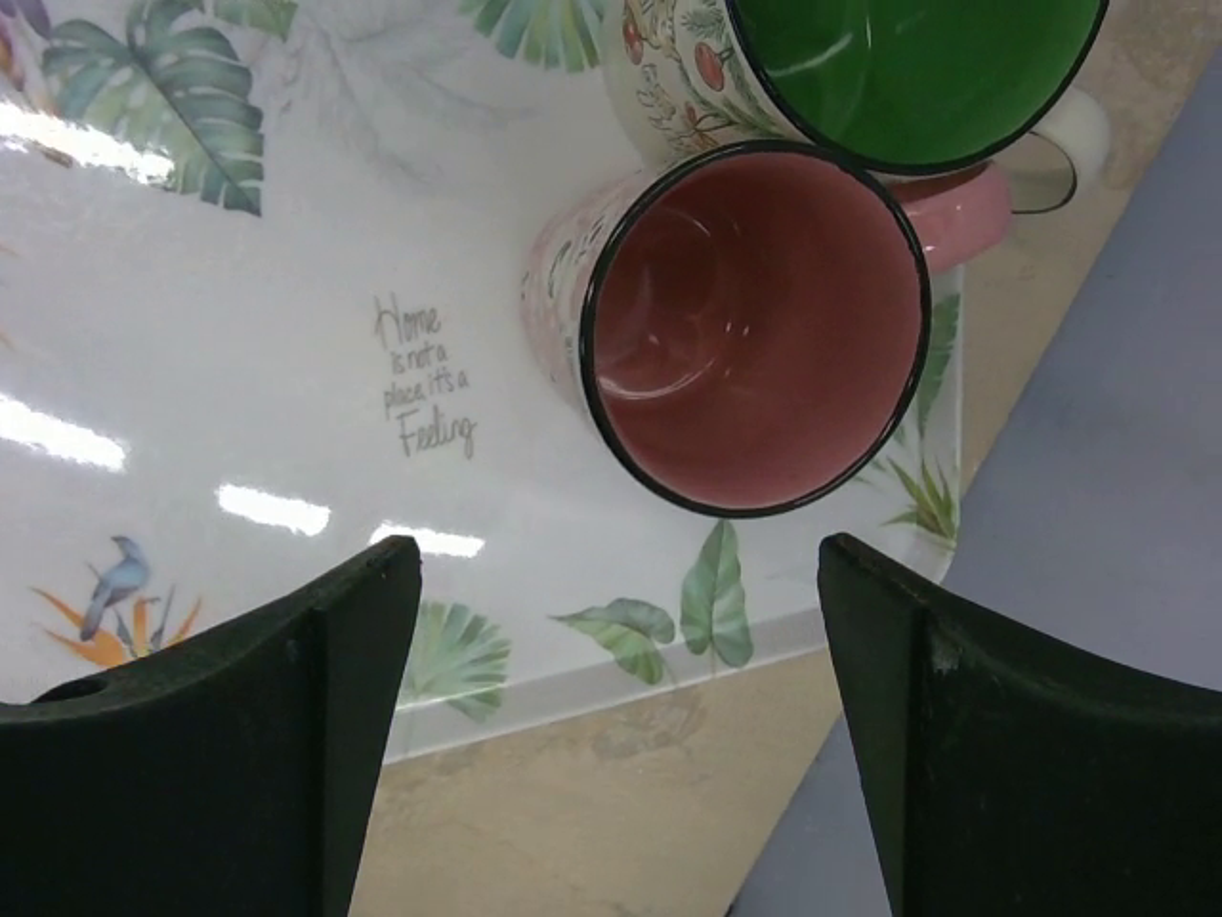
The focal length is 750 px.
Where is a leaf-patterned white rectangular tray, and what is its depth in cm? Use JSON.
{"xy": [273, 205], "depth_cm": 24.5}
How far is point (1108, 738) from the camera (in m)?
0.061
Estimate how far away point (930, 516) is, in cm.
34.1
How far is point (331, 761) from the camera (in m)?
0.105
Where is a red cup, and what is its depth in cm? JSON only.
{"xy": [728, 306], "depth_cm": 27.9}
